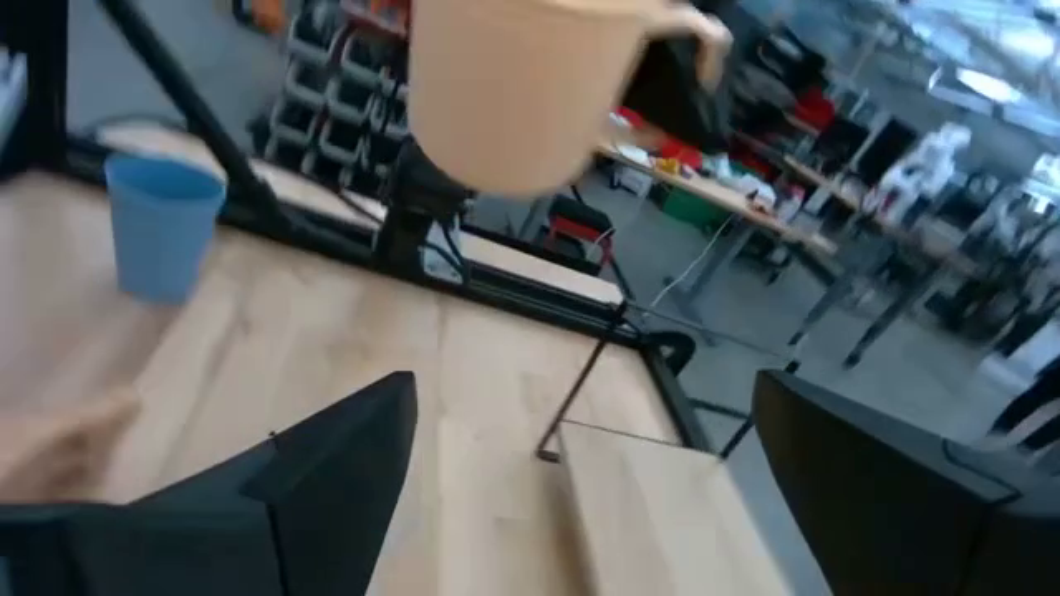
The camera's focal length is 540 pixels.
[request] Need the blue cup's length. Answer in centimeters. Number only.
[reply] 12.0
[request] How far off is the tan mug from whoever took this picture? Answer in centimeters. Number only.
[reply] 18.1
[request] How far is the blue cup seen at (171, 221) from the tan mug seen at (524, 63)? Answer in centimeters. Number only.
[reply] 35.9
